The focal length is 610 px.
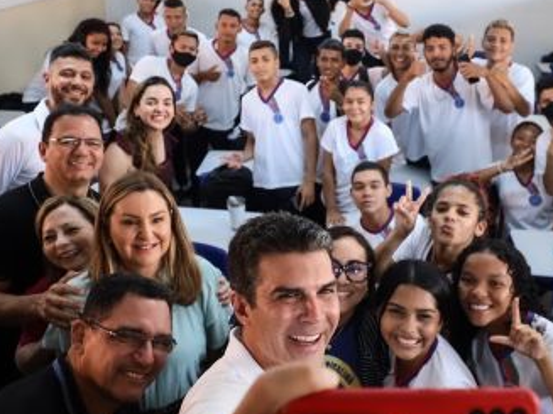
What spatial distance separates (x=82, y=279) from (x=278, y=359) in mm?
953

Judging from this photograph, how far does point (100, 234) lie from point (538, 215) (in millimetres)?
2976

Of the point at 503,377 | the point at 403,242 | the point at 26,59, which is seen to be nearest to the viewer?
the point at 503,377

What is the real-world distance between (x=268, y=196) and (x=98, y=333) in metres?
2.95

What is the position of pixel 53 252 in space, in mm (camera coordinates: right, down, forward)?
(-801, 156, 2273)

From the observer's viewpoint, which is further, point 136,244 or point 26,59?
point 26,59

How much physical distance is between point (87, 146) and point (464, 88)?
9.80ft

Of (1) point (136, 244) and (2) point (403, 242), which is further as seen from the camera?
(2) point (403, 242)

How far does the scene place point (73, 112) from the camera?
2.53 meters

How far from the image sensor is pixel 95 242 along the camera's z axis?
2.15 metres

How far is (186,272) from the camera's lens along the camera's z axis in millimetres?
2206

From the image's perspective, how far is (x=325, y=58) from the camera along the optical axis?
445cm

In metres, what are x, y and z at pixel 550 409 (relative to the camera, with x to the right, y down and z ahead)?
(0.86, 0.63, 1.89)

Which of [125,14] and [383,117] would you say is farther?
[125,14]

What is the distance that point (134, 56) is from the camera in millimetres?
7500

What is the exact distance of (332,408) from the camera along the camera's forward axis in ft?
2.22

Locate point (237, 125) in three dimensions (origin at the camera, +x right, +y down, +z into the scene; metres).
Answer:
(-0.37, -0.81, 5.92)

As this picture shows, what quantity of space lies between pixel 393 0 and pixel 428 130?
5.24m

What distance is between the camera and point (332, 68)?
4.43m

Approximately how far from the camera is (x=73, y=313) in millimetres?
2018

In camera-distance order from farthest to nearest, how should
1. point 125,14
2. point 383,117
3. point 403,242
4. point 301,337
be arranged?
point 125,14, point 383,117, point 403,242, point 301,337

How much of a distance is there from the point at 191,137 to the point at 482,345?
146 inches

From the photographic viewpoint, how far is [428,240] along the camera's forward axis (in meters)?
2.85
